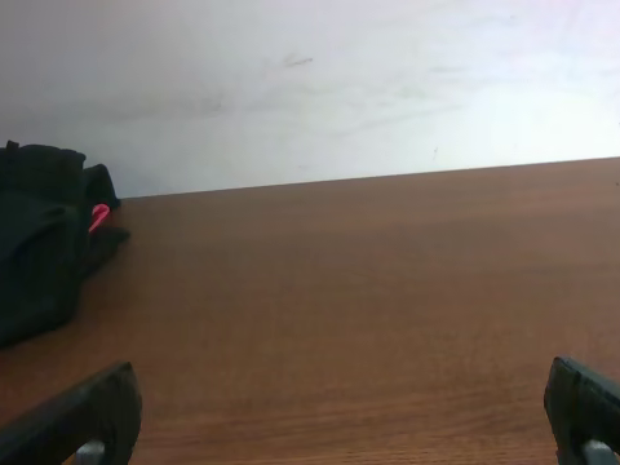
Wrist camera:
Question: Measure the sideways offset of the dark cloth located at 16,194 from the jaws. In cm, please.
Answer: left: 31.7

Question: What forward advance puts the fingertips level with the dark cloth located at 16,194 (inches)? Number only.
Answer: 11.9

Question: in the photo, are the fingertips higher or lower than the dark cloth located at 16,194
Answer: lower

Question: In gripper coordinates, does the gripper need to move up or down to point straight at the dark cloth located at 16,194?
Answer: down

